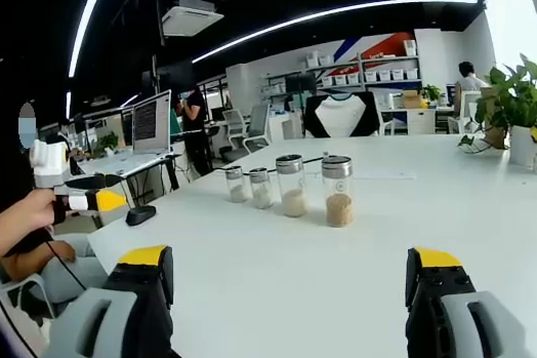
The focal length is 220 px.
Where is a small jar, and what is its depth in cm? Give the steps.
Location: (288, 164)
Edges: (280, 187), (304, 184)
Span in pixels = sqrt((304 - 280)**2 + (187 - 184)**2) = 24 px
Real span ~ 4.9 cm
Depth = focal length * real span / span in pixels = 220 * 4.9 / 24 = 44.9 cm
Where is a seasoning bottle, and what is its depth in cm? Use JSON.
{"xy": [258, 176], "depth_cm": 47.2}
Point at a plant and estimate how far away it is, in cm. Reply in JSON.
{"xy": [429, 91], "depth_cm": 250.8}
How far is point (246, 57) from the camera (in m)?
5.418
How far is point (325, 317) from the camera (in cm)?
19.1
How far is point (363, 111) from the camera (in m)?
1.214
